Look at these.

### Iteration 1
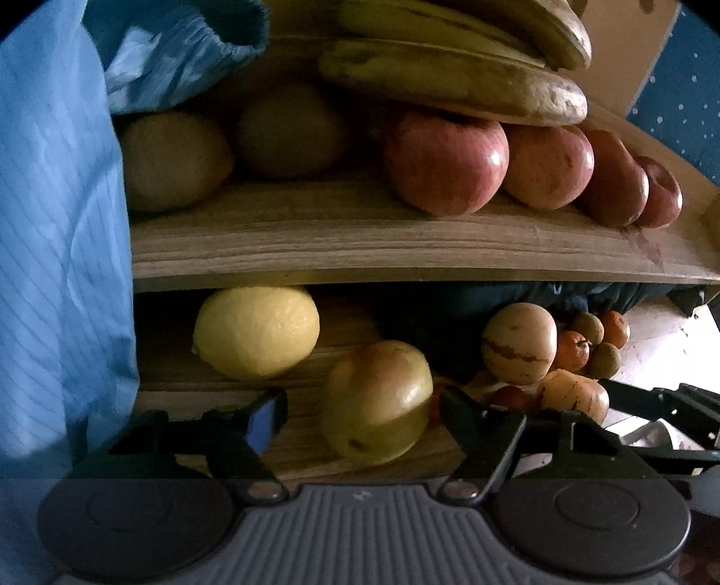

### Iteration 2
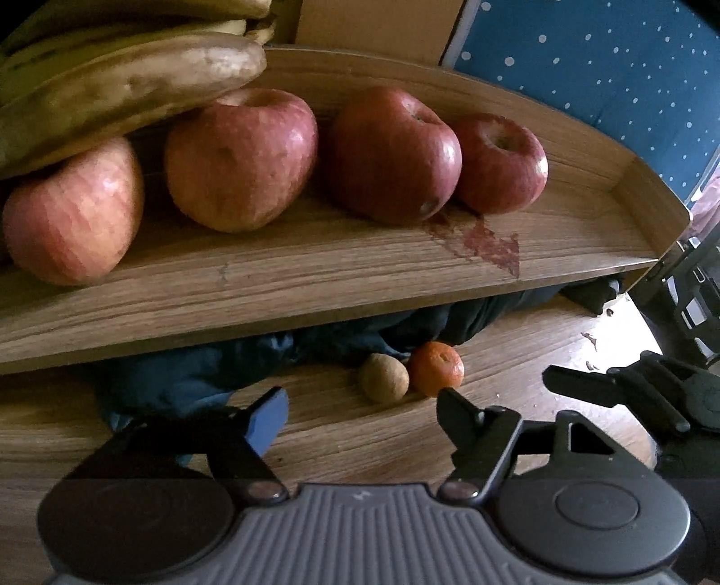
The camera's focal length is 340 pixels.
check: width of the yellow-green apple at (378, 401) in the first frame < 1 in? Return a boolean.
false

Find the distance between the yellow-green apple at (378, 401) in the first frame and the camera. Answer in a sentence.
The camera sees the yellow-green apple at (378, 401) in the first frame at a depth of 5.1 in.

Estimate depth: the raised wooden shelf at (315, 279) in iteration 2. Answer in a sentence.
Measured from the camera, the raised wooden shelf at (315, 279) in iteration 2 is 5.4 in away.

